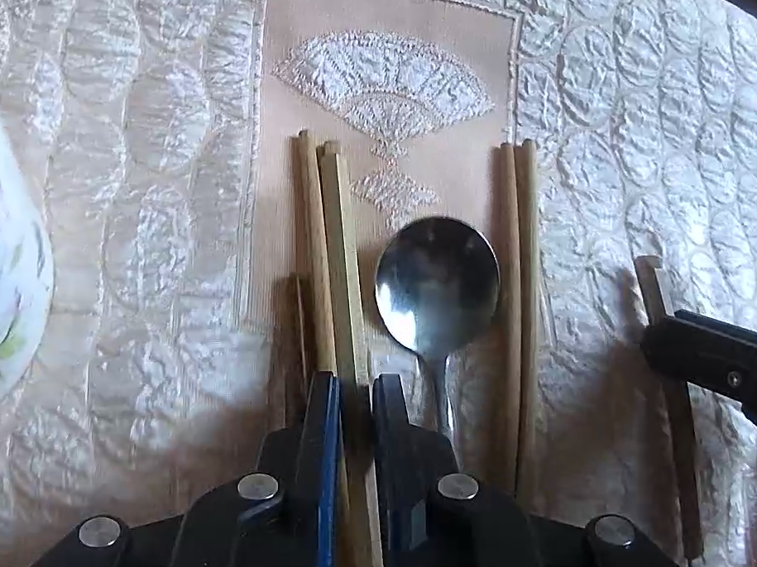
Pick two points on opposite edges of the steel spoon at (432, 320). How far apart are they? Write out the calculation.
Actual span ≈ 3.4 cm
Edge pixels: (375, 301), (479, 337)
Span in pixels = √((479 − 375)² + (337 − 301)²) = 110 px
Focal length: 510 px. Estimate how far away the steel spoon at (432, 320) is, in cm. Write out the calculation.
Distance = focal length × actual span / span in pixels = 510 × 3.4 / 110 = 15.8 cm
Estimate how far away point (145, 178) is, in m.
0.15
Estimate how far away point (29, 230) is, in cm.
11.8
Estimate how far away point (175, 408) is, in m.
0.13
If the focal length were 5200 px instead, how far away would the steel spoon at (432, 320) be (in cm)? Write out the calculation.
Distance = focal length × actual span / span in pixels = 5200 × 3.4 / 110 = 160.7 cm
